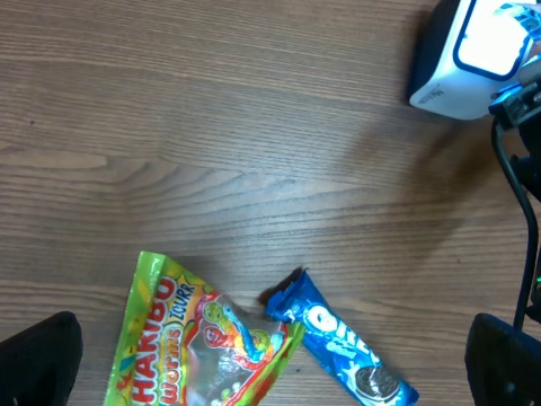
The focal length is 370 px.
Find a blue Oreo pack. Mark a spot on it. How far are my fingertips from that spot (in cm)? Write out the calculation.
Where the fingertips would meet: at (265, 334), depth ≈ 9.5 cm
Blue Oreo pack: at (348, 360), depth ≈ 35.2 cm
Forward = object depth - fingertip depth = 35.2 - 9.5 = 25.7 cm
Right of the fingertips ≈ 7.8 cm
Down from the fingertips ≈ 11.6 cm
Total distance = √(forward² + right² + down²) = √(25.7² + 7.8² + 11.6²) = 29.3 cm
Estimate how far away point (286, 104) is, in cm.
38.5
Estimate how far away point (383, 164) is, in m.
0.40
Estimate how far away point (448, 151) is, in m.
0.42
